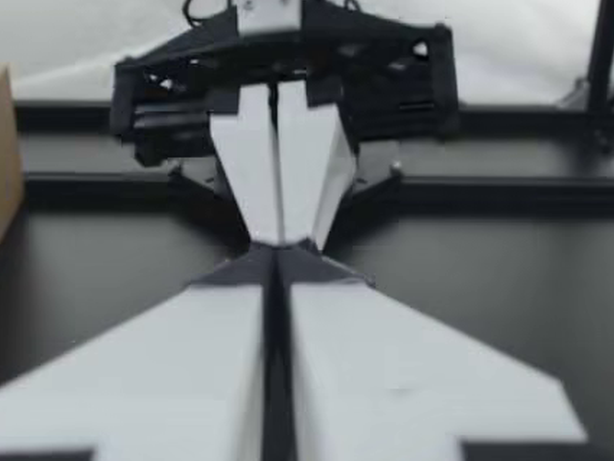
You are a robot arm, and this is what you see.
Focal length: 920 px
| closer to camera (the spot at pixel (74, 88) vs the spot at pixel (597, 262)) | The spot at pixel (597, 262) |
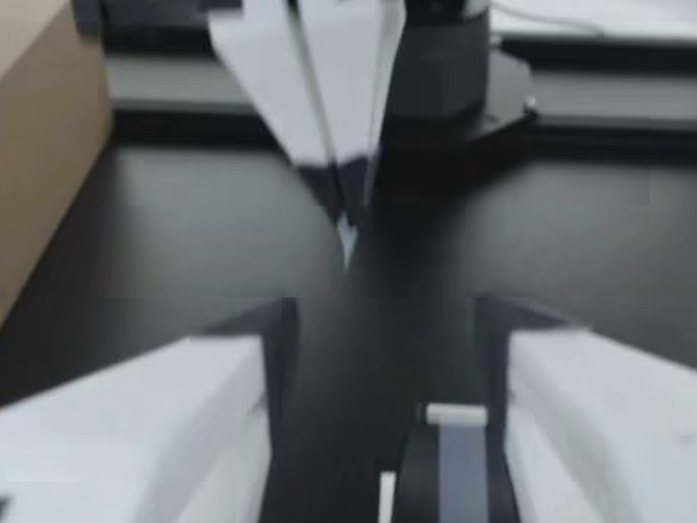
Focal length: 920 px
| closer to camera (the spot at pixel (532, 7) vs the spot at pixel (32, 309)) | The spot at pixel (32, 309) |
